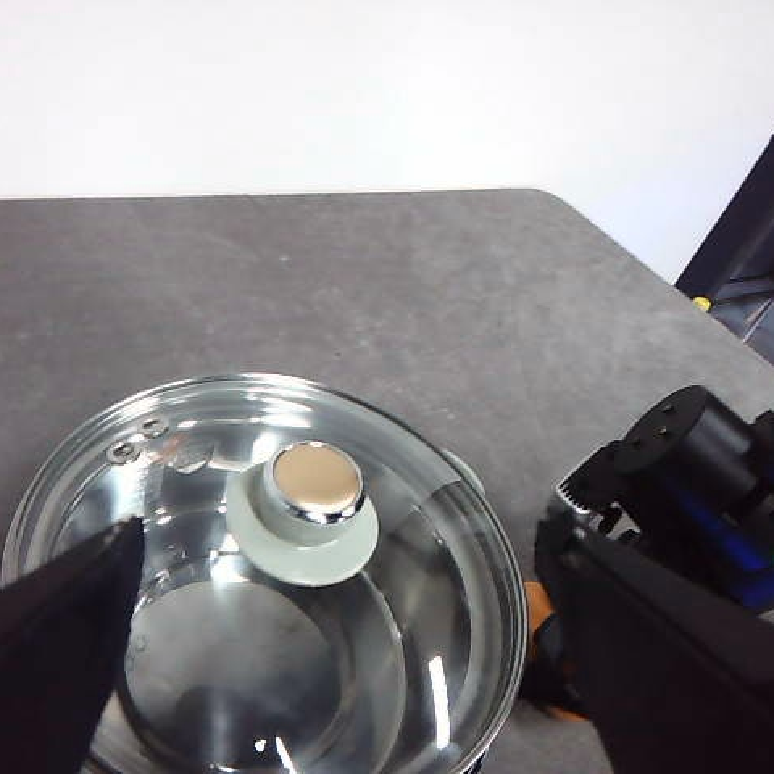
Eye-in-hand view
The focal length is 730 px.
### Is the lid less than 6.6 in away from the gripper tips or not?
No.

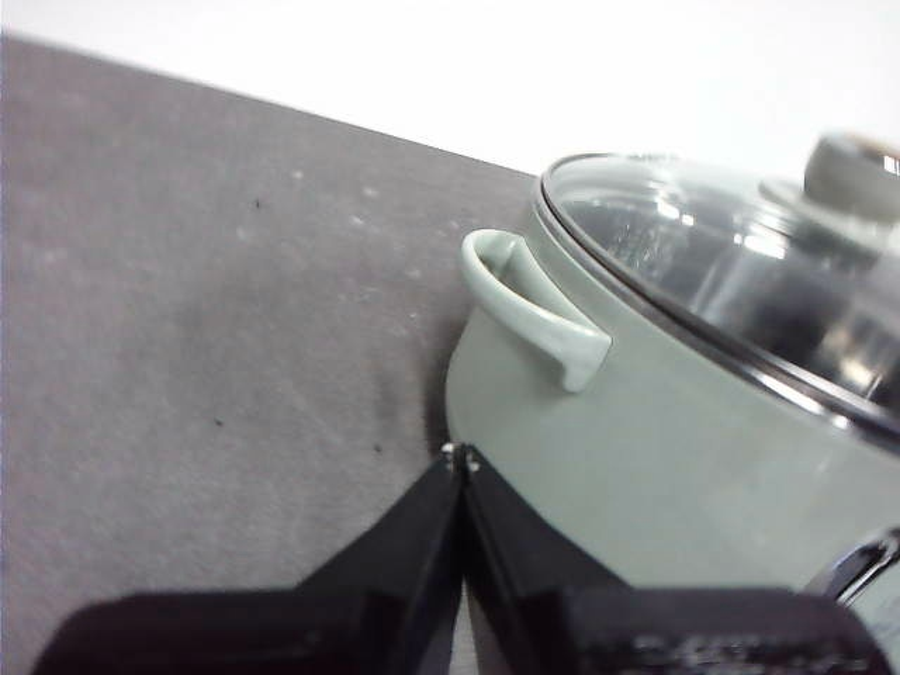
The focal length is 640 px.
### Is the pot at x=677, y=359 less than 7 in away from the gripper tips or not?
Yes.

